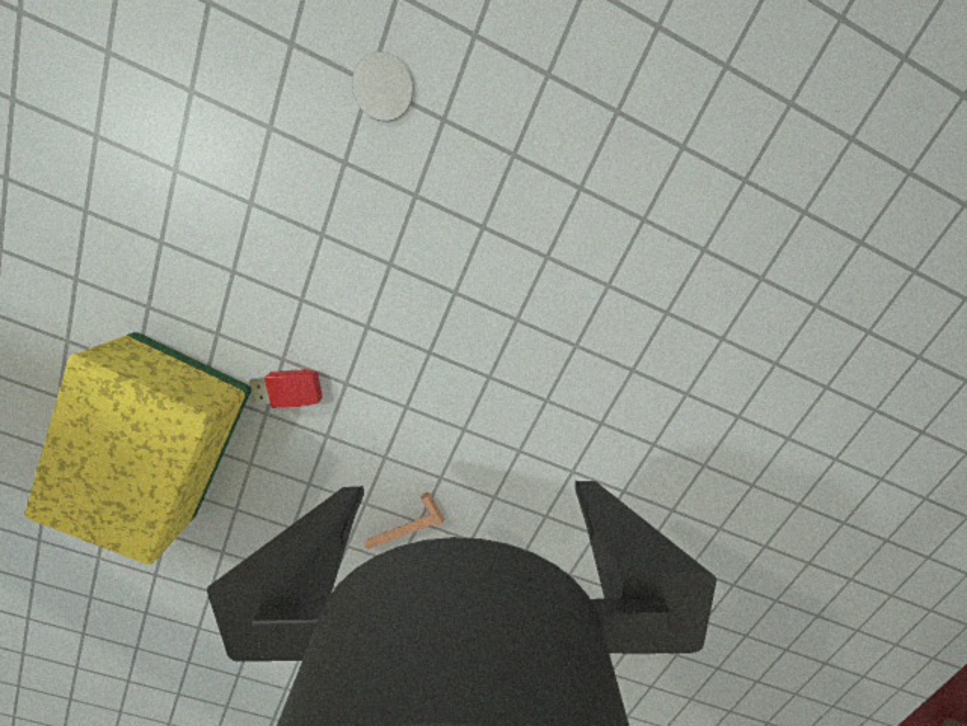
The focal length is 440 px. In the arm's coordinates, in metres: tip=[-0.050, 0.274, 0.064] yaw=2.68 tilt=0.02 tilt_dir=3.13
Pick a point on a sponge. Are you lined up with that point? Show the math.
Sponge: at (133, 445)
Spot straight below the gripper: (470, 427)
Gap right in the image ~ -0.153 m
Gap up in the image ~ 0.019 m (measured in the arm's xy plane; from this camera angle, the point appears below the landing spot)
Image right, in the arm's axes = (cos(yaw), sin(yaw)) = (cos(2.68), sin(2.68)) = (-0.895, 0.445)
Image up, in the arm's axes = (-sin(yaw), cos(yaw)) = (-0.445, -0.895)
Move = gap right * image right + gap up * image up = -0.153 * (-0.895, 0.445) + 0.019 * (-0.445, -0.895) = (0.128, -0.085) m
Target = tip + move = (-0.050, 0.274) + (0.128, -0.085) = (0.078, 0.189) m
Distance to move = sqrt(0.128**2 + (-0.085)**2) = 0.154 m
Lined up (within 0.02 m)? 0.154 >= 0.02, so no
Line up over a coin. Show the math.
Coin: at (383, 86)
Spot straight below the gripper: (470, 427)
Gap right in the image ~ -0.030 m
Gap up in the image ~ 0.166 m
Image right, in the arm's axes = (cos(yaw), sin(yaw)) = (cos(2.68), sin(2.68)) = (-0.895, 0.445)
Image up, in the arm's axes = (-sin(yaw), cos(yaw)) = (-0.445, -0.895)
Move = gap right * image right + gap up * image up = -0.030 * (-0.895, 0.445) + 0.166 * (-0.445, -0.895) = (-0.047, -0.162) m
Target = tip + move = (-0.050, 0.274) + (-0.047, -0.162) = (-0.097, 0.112) m
Distance to move = sqrt((-0.047)**2 + (-0.162)**2) = 0.169 m
Lined up before the move (within 0.02 m)? 0.169 >= 0.02, so no
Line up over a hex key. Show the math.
Hex key: at (410, 527)
Spot straight below the gripper: (470, 427)
Gap right in the image ~ -0.039 m
Gap up in the image ~ -0.062 m
Image right, in the arm's axes = (cos(yaw), sin(yaw)) = (cos(2.68), sin(2.68)) = (-0.895, 0.445)
Image up, in the arm's axes = (-sin(yaw), cos(yaw)) = (-0.445, -0.895)
Move = gap right * image right + gap up * image up = -0.039 * (-0.895, 0.445) + (-0.062) * (-0.445, -0.895) = (0.062, 0.038) m
Target = tip + move = (-0.050, 0.274) + (0.062, 0.038) = (0.012, 0.312) m
Distance to move = sqrt(0.062**2 + 0.038**2) = 0.073 m
Lined up before the move (within 0.02 m)? 0.073 >= 0.02, so no
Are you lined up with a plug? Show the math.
Plug: at (287, 389)
Spot straight below the gripper: (470, 427)
Gap right in the image ~ -0.093 m
Gap up in the image ~ 0.031 m
Image right, in the arm's axes = (cos(yaw), sin(yaw)) = (cos(2.68), sin(2.68)) = (-0.895, 0.445)
Image up, in the arm's axes = (-sin(yaw), cos(yaw)) = (-0.445, -0.895)
Move = gap right * image right + gap up * image up = -0.093 * (-0.895, 0.445) + 0.031 * (-0.445, -0.895) = (0.069, -0.069) m
Target = tip + move = (-0.050, 0.274) + (0.069, -0.069) = (0.019, 0.205) m
Distance to move = sqrt(0.069**2 + (-0.069)**2) = 0.098 m
Lined up (within 0.02 m)? 0.098 >= 0.02, so no
